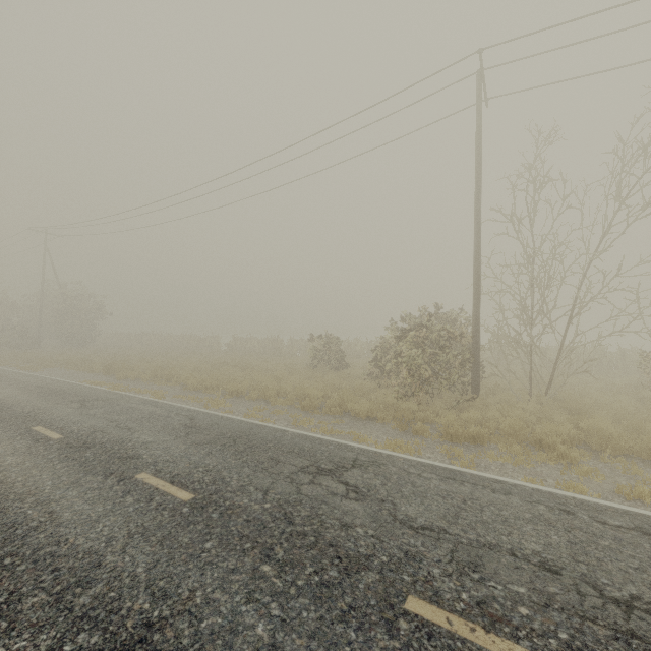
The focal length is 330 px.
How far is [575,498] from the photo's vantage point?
5.31 meters

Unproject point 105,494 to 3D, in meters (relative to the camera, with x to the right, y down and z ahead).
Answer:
(-3.57, 2.74, 5.27)

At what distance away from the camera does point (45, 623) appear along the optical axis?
309cm

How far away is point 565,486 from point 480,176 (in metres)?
10.4

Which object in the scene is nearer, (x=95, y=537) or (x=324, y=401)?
(x=95, y=537)

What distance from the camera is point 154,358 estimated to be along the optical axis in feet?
77.2

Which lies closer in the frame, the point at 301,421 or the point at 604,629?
the point at 604,629

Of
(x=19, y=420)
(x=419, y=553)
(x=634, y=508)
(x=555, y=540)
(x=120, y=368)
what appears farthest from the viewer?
(x=120, y=368)

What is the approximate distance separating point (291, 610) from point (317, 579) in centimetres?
45

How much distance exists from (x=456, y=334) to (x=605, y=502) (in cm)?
600

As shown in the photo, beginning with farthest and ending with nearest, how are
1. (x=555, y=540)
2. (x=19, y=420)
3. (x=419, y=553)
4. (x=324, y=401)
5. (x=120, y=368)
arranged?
(x=120, y=368) > (x=324, y=401) > (x=19, y=420) > (x=555, y=540) > (x=419, y=553)

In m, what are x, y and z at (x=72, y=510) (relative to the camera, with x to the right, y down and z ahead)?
(-3.78, 2.76, 4.86)

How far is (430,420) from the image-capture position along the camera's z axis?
31.7 ft

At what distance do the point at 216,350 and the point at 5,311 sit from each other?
940 inches

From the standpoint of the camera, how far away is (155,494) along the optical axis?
5.25m

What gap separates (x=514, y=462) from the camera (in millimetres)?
6840

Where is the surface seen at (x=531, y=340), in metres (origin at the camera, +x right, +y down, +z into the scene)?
(7.19, 0.52, 11.37)

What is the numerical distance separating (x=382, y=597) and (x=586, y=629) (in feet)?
6.00

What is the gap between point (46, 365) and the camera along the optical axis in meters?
20.7

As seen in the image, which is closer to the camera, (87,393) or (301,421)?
(301,421)

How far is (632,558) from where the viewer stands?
3.88 metres

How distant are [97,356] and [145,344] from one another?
30.1 ft

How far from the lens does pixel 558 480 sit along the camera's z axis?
6.24 m
